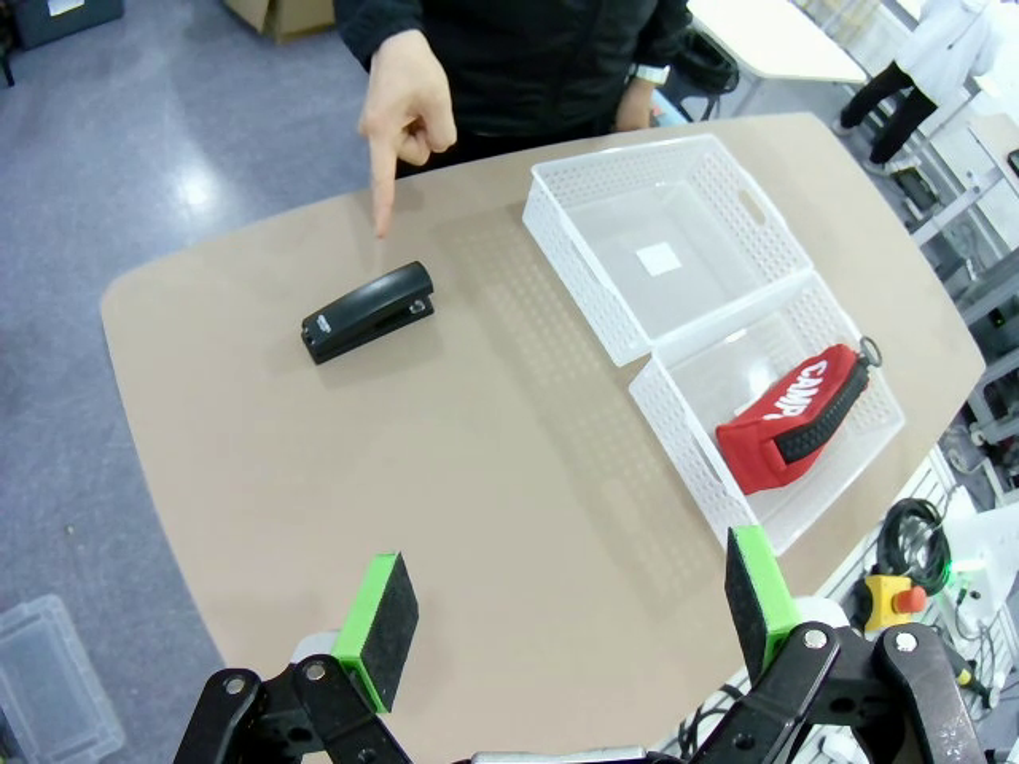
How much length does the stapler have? 118 mm
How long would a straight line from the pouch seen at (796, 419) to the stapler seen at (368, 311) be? 390 mm
